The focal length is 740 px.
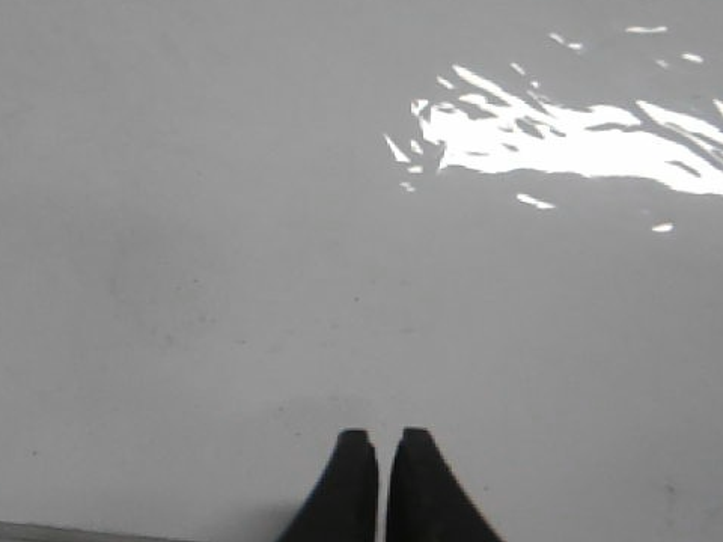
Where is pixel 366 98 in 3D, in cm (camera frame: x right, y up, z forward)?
(0.1, 4.0, 17.3)

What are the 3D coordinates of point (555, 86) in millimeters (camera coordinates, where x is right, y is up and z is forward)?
(46, 44, 175)

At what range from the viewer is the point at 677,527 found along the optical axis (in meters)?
0.161

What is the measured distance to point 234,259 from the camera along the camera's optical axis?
0.551 ft

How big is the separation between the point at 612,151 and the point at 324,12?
0.075m

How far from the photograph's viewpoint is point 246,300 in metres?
0.166

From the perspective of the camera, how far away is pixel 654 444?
0.541 ft

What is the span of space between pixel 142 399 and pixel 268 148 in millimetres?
63

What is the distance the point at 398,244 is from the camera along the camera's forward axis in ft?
0.555

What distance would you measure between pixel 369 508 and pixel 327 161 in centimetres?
9.8

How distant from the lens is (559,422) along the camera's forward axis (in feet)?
0.542

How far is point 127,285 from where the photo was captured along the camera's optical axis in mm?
167

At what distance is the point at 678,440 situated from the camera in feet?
0.542

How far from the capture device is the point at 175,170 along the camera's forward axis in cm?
17.0

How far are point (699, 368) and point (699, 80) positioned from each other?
0.228ft

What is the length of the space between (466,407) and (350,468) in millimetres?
72

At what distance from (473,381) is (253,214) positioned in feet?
0.205

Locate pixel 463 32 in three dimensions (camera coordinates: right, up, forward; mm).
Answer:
(24, 57, 176)
